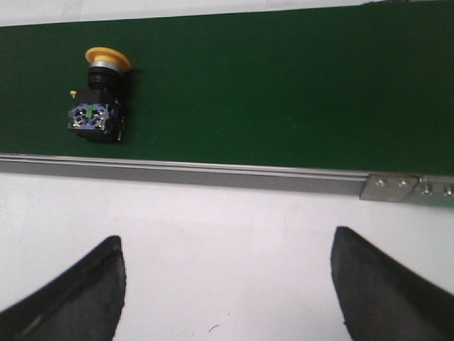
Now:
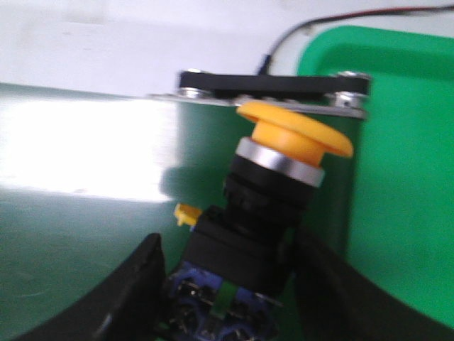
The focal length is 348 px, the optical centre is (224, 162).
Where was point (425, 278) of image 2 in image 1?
out of view
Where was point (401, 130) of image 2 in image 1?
out of view
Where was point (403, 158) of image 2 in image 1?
out of view
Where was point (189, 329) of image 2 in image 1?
on the gripper
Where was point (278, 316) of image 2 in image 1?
on the gripper
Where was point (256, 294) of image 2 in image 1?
moved
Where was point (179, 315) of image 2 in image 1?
on the gripper
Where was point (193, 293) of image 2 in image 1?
on the gripper
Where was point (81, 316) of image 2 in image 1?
on the gripper
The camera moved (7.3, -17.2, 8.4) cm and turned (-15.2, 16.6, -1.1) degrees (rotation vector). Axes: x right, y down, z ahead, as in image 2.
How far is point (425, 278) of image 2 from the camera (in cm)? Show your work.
In image 1: out of view, so can't triangulate
Estimated depth ≈ 27.2 cm
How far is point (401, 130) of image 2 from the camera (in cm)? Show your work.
In image 1: out of view, so can't triangulate
Estimated depth ≈ 27.9 cm
